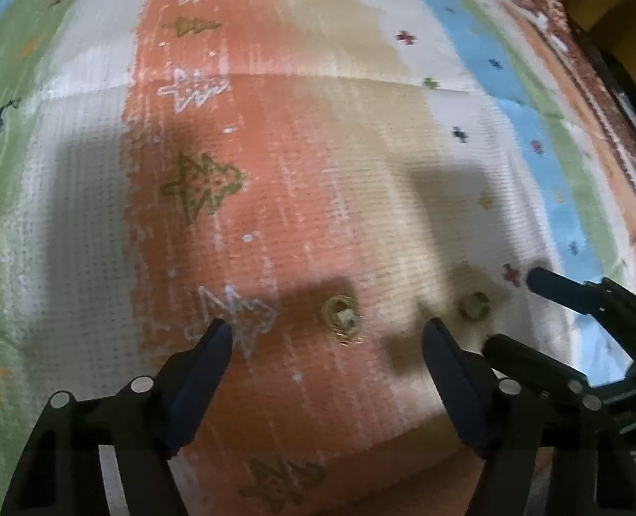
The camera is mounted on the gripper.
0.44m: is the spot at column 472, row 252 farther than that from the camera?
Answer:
No
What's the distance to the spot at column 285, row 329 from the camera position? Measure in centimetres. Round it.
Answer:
14cm
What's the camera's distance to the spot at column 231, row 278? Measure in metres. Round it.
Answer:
0.14m
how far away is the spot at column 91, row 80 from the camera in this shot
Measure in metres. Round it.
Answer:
0.13m
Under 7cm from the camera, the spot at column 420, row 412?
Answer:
No
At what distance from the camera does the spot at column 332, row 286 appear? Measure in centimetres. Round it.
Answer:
15cm
